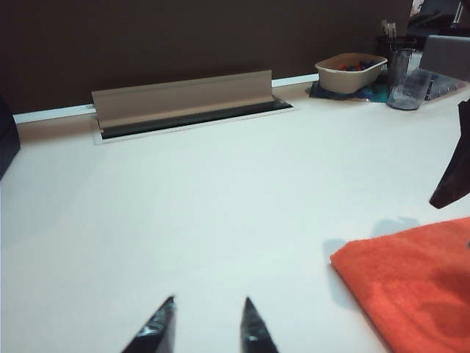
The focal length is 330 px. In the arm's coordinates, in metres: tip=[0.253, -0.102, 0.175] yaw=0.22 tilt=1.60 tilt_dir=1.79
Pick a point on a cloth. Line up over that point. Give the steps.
Cloth: pixel (411, 279)
Going straight down, the gripper lands: below the image
Error right in the image ≈ 0.141 m
Error up in the image ≈ 0.144 m
Image right, in the arm's axes = (cos(yaw), sin(yaw)) = (cos(0.22), sin(0.22)) = (0.976, 0.218)
Image up, in the arm's axes = (-sin(yaw), cos(yaw)) = (-0.218, 0.976)
Move = error right · image right + error up · image up = 0.141 · (0.976, 0.218) + 0.144 · (-0.218, 0.976) = (0.106, 0.171) m
Goal = tip + move = (0.253, -0.102) + (0.106, 0.171) = (0.359, 0.069) m
Length of the move = √(0.106² + 0.171²) = 0.201 m
Already lined up (within 0.02 m)? 0.201 ≥ 0.02, so no
